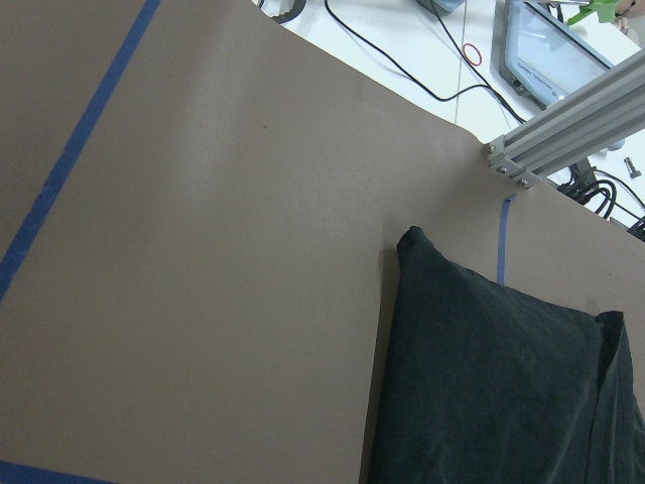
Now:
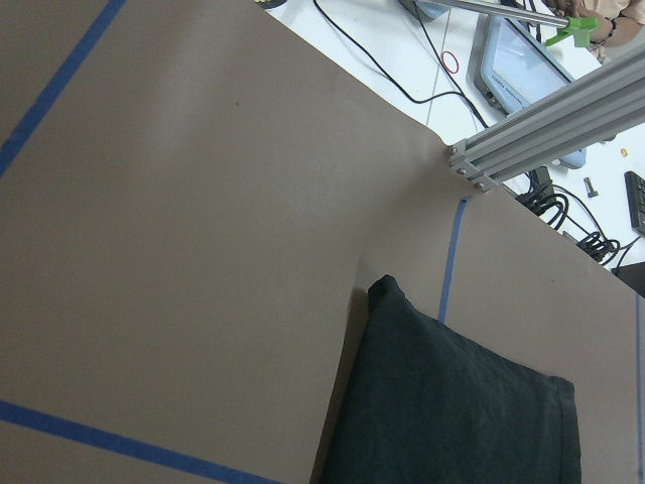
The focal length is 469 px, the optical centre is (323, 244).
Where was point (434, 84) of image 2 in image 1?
[459, 79]
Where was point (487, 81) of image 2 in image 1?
[513, 69]
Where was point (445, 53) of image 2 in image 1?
[466, 46]
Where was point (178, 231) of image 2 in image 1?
[220, 268]
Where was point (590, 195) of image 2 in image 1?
[632, 175]
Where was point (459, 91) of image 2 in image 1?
[484, 83]
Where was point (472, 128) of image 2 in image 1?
[502, 120]
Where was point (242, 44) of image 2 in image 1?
[263, 65]
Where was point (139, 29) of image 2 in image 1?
[159, 63]
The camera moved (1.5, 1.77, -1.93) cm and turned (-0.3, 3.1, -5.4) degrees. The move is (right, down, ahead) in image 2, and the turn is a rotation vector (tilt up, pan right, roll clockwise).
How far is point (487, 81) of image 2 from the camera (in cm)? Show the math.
In image 1: (513, 69)
Lens distortion: small
Without the rotation = (513, 69) rotated by (0.3, -3.1, 5.4) degrees = (500, 87)
Parallax in x = 500 - 487 = 13 px
Pixels from centre = 500 - 323 = 177 px
Depth = (focal length * move right - pixels from centre * move ahead) / parallax = (469 * 1.5 - 177 * (-1.93)) / 13 = (703.5 - (-341.61)) / 13 = 1045.11 / 13 = 80.4 cm
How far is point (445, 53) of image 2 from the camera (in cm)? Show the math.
In image 1: (466, 46)
Lens distortion: small
Without the rotation = (466, 46) rotated by (0.3, -3.1, 5.4) degrees = (457, 59)
Parallax in x = 457 - 445 = 12 px
Pixels from centre = 457 - 323 = 134 px
Depth = (focal length * move right - pixels from centre * move ahead) / parallax = (469 * 1.5 - 134 * (-1.93)) / 12 = (703.5 - (-258.62)) / 12 = 962.12 / 12 = 80.2 cm
